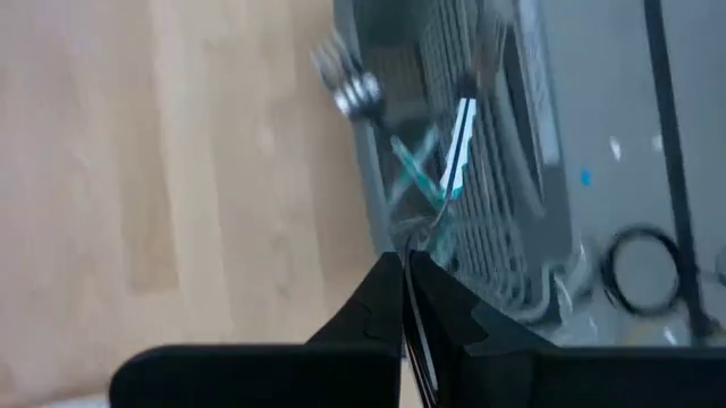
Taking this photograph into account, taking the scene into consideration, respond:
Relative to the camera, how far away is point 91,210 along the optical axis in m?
0.355

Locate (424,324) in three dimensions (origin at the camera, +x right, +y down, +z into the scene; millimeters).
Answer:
(13, 26, 80)

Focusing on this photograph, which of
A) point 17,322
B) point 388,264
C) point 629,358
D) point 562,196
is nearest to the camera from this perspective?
point 629,358

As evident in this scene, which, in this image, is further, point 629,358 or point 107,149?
point 107,149

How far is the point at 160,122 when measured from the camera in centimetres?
36.4

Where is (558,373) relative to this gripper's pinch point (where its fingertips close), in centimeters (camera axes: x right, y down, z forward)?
(0.9, -0.2, -7.3)

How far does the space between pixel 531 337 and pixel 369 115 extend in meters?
0.200

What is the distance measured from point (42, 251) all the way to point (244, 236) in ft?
0.622

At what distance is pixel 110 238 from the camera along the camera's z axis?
356 millimetres

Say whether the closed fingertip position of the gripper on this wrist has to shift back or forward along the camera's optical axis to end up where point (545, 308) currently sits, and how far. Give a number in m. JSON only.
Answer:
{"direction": "forward", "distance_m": 0.124}

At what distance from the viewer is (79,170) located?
13.96 inches

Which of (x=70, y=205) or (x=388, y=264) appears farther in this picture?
(x=70, y=205)

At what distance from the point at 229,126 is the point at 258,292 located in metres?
0.171

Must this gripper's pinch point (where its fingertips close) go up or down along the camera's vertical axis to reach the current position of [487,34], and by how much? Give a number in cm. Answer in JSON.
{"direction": "up", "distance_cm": 13.1}

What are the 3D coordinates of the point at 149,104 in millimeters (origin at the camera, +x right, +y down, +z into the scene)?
(-215, -101, 363)

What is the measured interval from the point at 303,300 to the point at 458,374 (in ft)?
1.078

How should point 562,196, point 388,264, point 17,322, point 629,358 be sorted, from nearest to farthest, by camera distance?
point 629,358
point 388,264
point 562,196
point 17,322

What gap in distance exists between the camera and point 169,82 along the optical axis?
36.6 cm

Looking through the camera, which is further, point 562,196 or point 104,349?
point 104,349

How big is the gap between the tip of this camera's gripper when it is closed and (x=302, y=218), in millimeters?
277

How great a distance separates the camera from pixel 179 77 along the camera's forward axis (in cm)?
36.7

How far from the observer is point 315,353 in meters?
0.035

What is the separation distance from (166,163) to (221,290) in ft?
0.454

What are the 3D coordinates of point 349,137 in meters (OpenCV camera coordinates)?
(-0.015, -0.071, 0.384)

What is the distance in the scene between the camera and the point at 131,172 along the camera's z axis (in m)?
0.360

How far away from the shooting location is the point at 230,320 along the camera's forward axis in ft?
1.197

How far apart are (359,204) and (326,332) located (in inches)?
12.62
